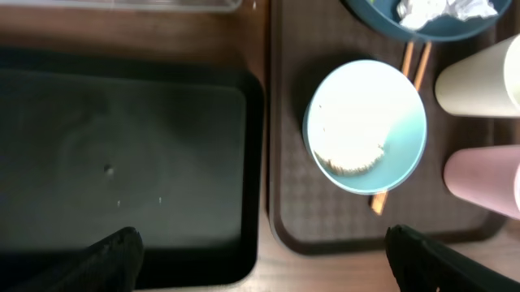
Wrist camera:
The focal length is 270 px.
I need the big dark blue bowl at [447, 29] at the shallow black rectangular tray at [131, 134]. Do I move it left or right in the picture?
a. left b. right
a
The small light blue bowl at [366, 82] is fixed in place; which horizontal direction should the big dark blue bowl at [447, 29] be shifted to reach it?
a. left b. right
a
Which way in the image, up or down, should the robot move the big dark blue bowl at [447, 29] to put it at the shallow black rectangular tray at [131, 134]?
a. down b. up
a
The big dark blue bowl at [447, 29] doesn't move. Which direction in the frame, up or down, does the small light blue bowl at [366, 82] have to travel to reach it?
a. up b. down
a
